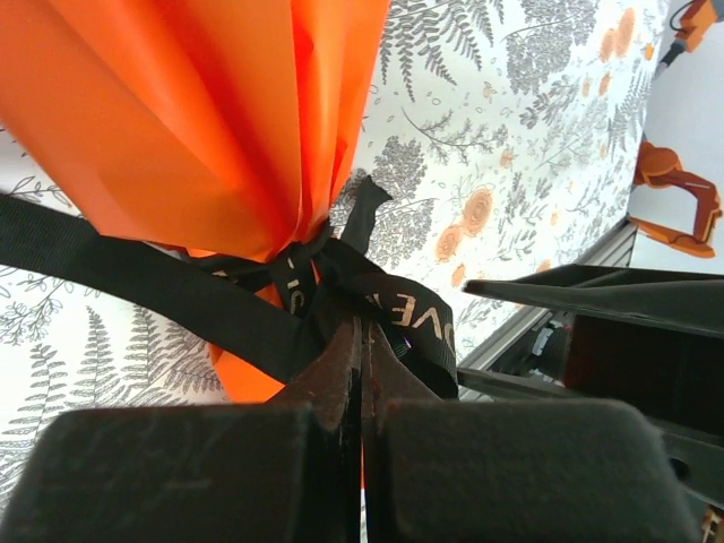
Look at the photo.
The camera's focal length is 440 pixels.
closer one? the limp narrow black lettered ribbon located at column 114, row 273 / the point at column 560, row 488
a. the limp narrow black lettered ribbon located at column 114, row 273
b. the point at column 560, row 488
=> b.
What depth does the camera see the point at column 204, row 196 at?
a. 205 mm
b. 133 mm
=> b.
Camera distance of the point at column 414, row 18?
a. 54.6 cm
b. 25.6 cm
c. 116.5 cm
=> b.
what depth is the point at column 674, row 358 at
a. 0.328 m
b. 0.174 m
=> b.
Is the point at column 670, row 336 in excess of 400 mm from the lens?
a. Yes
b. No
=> b.
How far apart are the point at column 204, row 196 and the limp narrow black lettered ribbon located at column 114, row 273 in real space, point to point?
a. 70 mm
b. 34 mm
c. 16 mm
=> a.
